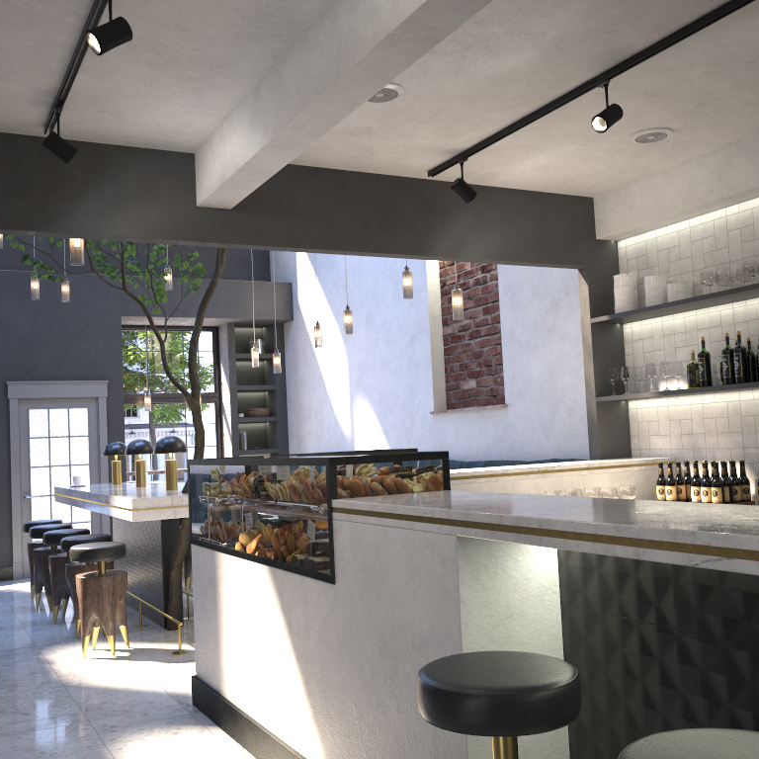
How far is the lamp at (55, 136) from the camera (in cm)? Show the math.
Endpoints: (55, 113), (74, 155)
Real size: about 21.3 cm
Apparent size = sqrt((74 - 55)^2 + (155 - 113)^2) = 46 px
Focal length: about 880 px
Depth = focal length * real size / apparent size = 880 * 21.3 / 46 = 407.5 cm
